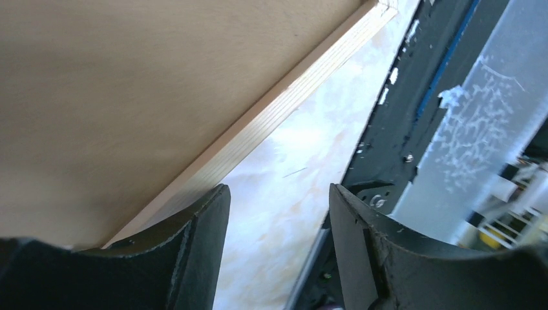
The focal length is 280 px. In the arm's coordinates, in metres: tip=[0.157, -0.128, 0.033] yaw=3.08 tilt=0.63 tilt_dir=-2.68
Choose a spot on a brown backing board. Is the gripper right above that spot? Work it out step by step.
Brown backing board: pixel (240, 139)
Where the gripper would land: (252, 163)
Gap right in the image ≈ -0.011 m
Gap up in the image ≈ 0.024 m
Image right, in the arm's axes = (cos(yaw), sin(yaw)) = (cos(3.08), sin(3.08)) = (-0.998, 0.062)
Image up, in the arm's axes = (-sin(yaw), cos(yaw)) = (-0.062, -0.998)
Move = gap right × image right + gap up × image up = -0.011 × (-0.998, 0.062) + 0.024 × (-0.062, -0.998) = (0.009, -0.025) m
New position = tip + move = (0.157, -0.128) + (0.009, -0.025) = (0.166, -0.153) m
Distance to move = √(0.009² + (-0.025)²) = 0.027 m
Lined up (within 0.02 m)? 0.027 ≥ 0.02, so no
